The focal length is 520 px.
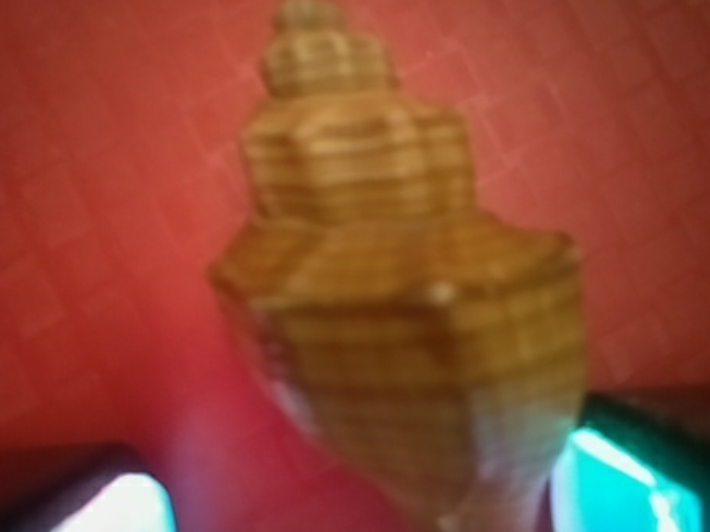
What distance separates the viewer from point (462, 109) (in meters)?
0.071

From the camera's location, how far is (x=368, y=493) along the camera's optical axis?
6.8 cm

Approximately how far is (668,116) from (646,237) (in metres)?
0.018

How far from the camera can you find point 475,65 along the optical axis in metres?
0.071

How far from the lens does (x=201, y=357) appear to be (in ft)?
0.223

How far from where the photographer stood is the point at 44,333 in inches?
2.63

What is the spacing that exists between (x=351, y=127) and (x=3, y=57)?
0.049 m

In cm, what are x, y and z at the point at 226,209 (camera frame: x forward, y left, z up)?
(6.9, 1.7, 0.8)

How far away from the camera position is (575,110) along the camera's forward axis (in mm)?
72

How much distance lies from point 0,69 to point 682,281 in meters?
0.099

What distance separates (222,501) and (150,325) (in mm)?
25

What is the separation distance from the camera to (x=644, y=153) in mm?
72

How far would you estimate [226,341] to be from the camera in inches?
2.69

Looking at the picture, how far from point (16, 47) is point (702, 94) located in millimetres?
97

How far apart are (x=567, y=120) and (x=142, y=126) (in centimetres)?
5.8

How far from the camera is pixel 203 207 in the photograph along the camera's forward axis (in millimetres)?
69

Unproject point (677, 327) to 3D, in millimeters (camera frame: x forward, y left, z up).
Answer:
(71, -46, -9)

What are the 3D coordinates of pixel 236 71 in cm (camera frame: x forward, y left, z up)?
(7.0, 1.6, 2.6)
